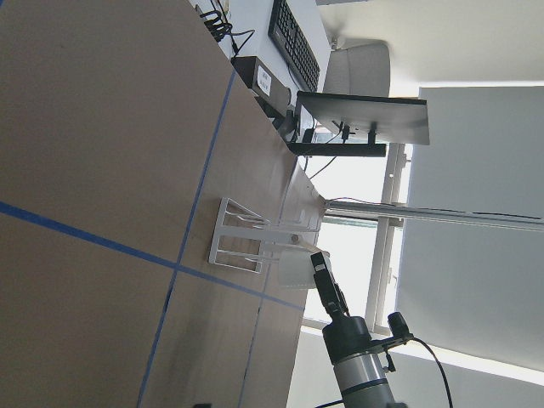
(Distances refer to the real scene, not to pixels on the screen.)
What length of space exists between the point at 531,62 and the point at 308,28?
1700 millimetres

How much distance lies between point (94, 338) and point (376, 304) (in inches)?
93.58

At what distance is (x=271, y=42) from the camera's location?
1162mm

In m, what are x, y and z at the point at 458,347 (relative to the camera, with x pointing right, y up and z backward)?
(1.069, -0.810, -2.266)

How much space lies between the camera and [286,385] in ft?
4.127

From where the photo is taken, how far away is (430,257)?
96.98 inches

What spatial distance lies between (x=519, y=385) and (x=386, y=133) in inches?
68.24

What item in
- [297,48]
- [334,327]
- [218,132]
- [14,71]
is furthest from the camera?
[297,48]

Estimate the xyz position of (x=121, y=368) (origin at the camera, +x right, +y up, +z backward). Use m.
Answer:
(-0.217, -0.233, -0.567)

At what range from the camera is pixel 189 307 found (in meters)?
0.716

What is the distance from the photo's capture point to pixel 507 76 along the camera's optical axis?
8.267 ft

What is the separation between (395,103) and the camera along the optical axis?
3.054 ft

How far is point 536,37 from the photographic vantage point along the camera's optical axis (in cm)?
214.4

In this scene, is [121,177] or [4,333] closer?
[4,333]

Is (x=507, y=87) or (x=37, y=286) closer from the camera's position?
(x=37, y=286)

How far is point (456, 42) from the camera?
230.3 centimetres

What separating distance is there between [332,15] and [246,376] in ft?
6.687

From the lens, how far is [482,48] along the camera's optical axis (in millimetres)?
2310

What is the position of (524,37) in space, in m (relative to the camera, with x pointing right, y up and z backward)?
(1.390, 0.928, -2.161)

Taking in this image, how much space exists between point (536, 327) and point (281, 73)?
2009 millimetres

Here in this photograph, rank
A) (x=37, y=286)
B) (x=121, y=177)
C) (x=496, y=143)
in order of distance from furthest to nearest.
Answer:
(x=496, y=143) > (x=121, y=177) > (x=37, y=286)

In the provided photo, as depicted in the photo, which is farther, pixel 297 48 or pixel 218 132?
pixel 297 48

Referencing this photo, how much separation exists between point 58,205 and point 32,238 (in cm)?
4.6
